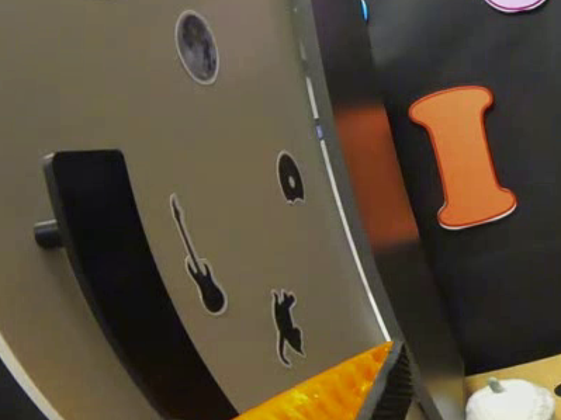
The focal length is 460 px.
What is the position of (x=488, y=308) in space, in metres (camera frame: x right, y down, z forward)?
(0.302, 0.181, 0.628)

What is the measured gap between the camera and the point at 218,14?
8.82 inches

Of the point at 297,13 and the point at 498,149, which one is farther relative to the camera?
the point at 498,149

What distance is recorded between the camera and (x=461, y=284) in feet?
2.088

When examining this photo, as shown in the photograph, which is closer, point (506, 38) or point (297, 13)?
point (297, 13)

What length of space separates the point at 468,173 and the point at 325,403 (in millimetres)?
559

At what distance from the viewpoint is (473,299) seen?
635 millimetres

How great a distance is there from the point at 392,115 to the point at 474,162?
142mm

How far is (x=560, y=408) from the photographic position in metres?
0.480

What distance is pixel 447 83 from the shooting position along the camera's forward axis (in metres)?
0.582

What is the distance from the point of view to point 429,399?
1.175 ft

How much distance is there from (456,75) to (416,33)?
9.4 cm

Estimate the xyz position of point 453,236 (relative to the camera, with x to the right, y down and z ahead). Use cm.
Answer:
(24.9, 4.8, 62.5)

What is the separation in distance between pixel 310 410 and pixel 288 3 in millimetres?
317

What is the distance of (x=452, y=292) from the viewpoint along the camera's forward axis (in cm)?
64.6

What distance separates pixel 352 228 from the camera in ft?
1.100

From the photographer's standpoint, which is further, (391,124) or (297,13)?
(391,124)

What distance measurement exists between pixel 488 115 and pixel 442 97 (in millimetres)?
74

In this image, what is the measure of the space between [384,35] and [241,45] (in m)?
0.439

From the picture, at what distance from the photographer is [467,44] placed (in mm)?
559

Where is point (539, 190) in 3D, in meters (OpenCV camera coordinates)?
(0.360, -0.025, 0.558)
